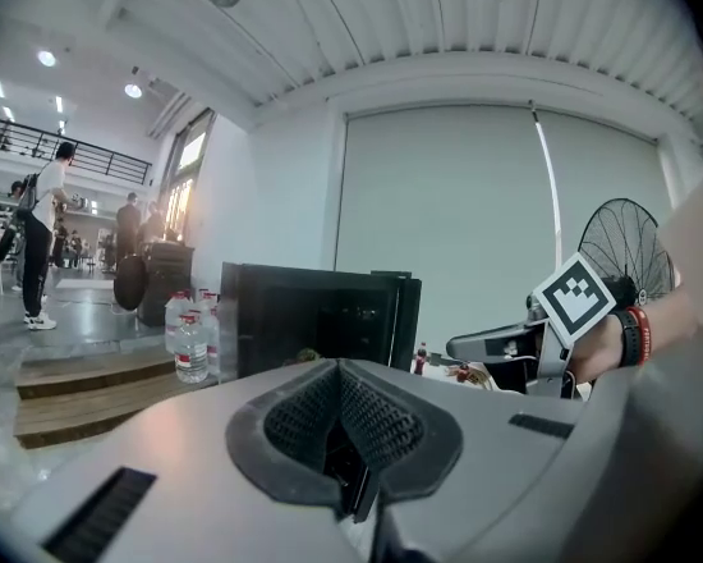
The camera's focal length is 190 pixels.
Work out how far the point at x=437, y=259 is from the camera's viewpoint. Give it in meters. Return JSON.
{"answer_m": 1.51}
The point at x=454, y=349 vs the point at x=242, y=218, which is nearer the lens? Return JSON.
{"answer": "point at x=454, y=349"}
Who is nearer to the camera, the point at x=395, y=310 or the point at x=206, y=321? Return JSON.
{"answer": "point at x=395, y=310"}
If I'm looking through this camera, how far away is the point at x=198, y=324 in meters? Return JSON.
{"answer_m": 1.28}
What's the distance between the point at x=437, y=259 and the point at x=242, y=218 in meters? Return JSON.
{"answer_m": 2.08}
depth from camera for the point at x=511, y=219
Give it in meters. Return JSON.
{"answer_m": 1.28}
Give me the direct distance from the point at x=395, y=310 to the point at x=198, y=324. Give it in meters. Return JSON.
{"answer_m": 1.56}
